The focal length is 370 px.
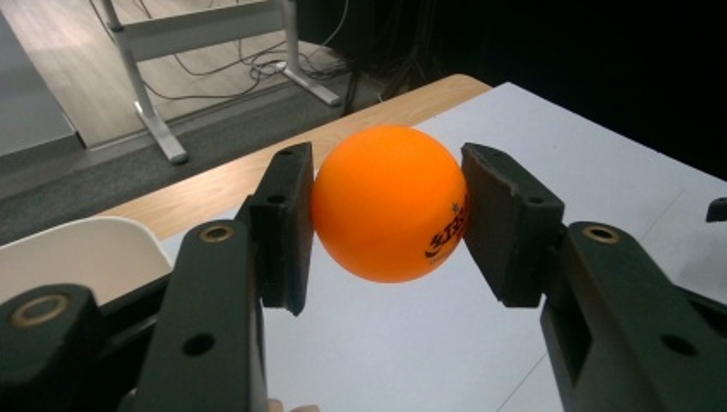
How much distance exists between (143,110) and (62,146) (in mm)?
335

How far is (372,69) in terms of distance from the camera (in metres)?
2.126

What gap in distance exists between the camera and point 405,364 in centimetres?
28.7

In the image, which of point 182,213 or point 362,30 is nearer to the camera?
point 182,213

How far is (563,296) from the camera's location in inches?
2.99

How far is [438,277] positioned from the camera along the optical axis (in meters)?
0.348

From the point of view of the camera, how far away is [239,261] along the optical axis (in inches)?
2.67

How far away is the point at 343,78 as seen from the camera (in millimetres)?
2154

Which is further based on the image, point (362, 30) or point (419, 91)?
point (362, 30)

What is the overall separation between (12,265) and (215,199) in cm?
26.3

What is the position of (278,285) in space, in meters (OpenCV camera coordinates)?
(-0.019, 0.018, 0.085)

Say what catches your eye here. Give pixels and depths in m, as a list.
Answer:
- orange ball [390,203]: 0.088 m

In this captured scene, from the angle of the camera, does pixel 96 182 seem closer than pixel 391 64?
Yes

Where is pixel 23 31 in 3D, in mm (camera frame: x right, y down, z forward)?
(-2130, -1091, 2321)

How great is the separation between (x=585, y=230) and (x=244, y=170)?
1.468 ft

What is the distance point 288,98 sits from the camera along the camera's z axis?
6.379ft

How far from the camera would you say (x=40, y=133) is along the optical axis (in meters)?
1.456

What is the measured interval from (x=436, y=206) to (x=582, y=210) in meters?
0.412
